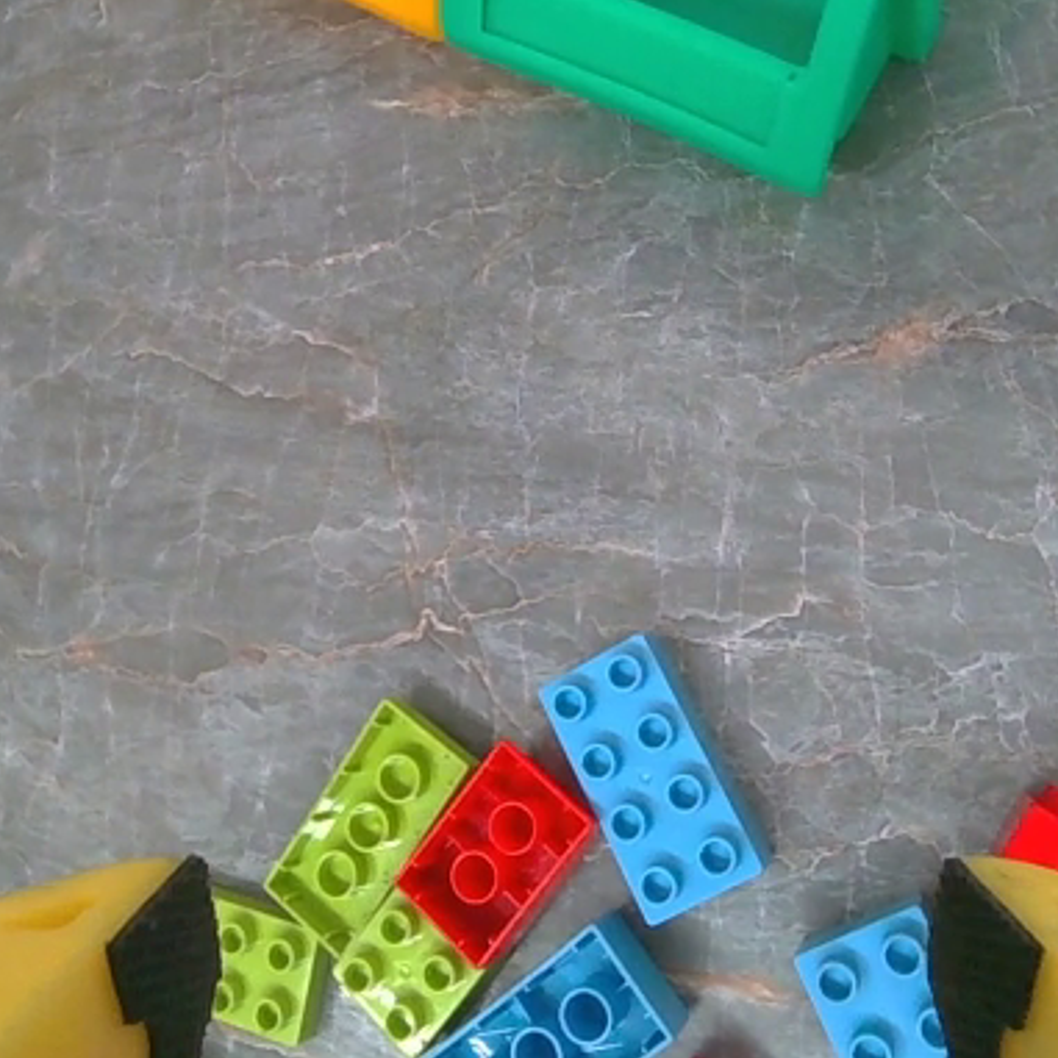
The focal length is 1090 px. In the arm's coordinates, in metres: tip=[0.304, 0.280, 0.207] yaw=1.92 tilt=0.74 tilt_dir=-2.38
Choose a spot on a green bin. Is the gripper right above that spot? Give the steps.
Green bin: at (667, 79)
Going straight down, the gripper lands at: (837, 790)
Gap right in the picture: about -0.026 m
Gap up in the picture: about 0.176 m
Picture right, in the arm's axes = (cos(yaw), sin(yaw)) = (cos(1.92), sin(1.92)) = (-0.342, 0.940)
Picture up, in the arm's axes = (-sin(yaw), cos(yaw)) = (-0.940, -0.342)
Move = gap right * picture right + gap up * picture up = -0.026 * (-0.342, 0.940) + 0.176 * (-0.940, -0.342) = (-0.157, -0.085) m
Goal = tip + move = (0.304, 0.280) + (-0.157, -0.085) = (0.147, 0.195) m
Length of the move = sqrt((-0.157)^2 + (-0.085)^2) = 0.179 m
Lined up (within 0.02 m)? 0.179 >= 0.02, so no
